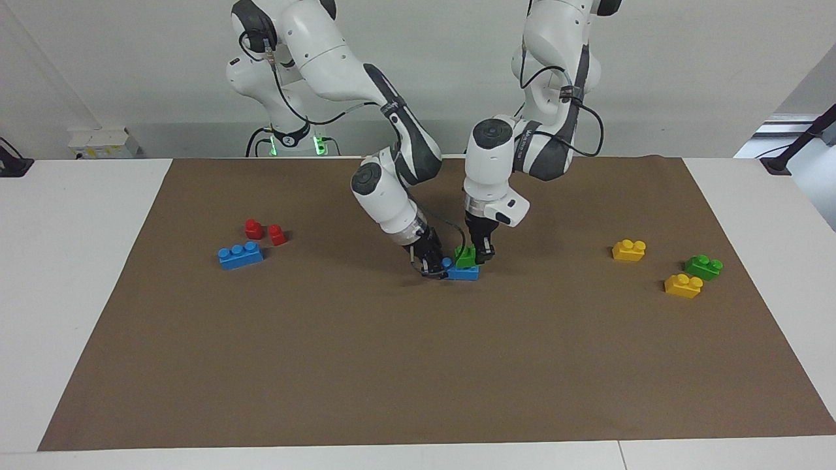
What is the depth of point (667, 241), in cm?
107.5
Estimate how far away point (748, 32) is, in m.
1.624
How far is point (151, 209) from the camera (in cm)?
110.4
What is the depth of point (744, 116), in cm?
197.1
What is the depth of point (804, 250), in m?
1.078
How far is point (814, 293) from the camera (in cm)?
100.3
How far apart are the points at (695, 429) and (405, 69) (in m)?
1.528
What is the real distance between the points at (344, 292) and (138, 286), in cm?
49.5
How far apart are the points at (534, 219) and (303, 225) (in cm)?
63.5
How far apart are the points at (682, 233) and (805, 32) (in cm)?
130.2
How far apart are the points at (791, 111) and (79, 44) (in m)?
3.300
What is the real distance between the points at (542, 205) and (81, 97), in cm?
194.6
